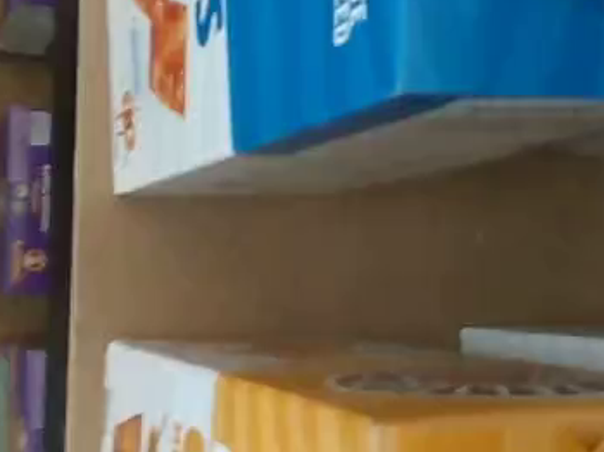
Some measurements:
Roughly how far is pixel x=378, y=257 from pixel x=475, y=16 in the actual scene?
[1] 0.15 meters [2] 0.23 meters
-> 2
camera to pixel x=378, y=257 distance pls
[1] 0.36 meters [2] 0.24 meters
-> 1
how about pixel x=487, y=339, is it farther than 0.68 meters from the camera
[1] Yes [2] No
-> 2
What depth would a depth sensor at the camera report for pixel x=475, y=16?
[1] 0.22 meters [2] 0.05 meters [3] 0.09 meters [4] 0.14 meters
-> 4
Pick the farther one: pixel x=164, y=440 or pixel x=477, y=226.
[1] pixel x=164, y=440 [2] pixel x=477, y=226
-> 2
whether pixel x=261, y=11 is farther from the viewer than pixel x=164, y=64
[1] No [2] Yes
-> 1
